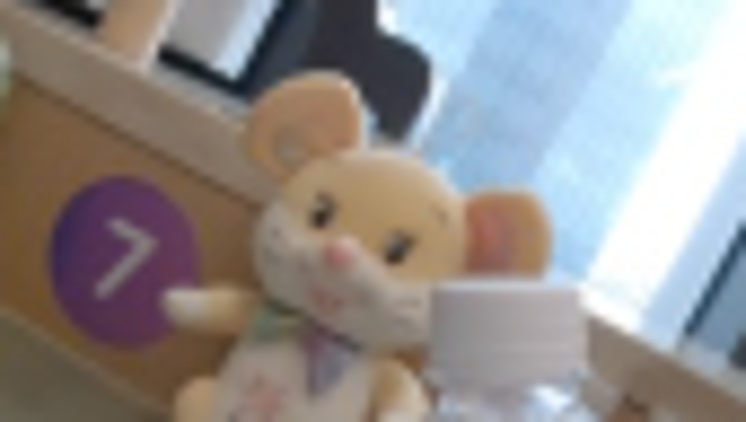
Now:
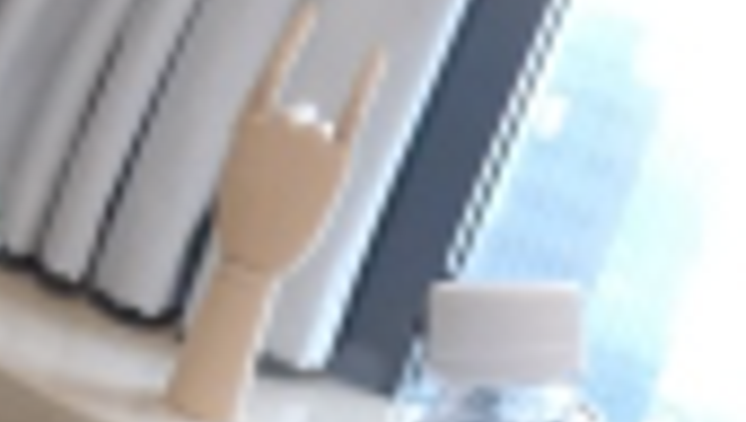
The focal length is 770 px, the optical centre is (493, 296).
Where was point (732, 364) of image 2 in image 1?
[616, 160]
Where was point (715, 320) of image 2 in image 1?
[604, 116]
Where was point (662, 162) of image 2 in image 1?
out of view
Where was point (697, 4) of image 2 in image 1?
out of view
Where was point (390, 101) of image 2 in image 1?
out of view
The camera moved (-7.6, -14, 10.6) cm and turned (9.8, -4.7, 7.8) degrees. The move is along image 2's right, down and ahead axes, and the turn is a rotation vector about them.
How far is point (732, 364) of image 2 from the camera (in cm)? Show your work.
Match in image 1: (616, 160)
Lens distortion: too large to triangulate
Depth by eye ≈ 108.1 cm
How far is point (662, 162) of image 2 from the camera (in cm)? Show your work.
Match in image 1: out of view, so can't triangulate
Depth by eye ≈ 106.0 cm
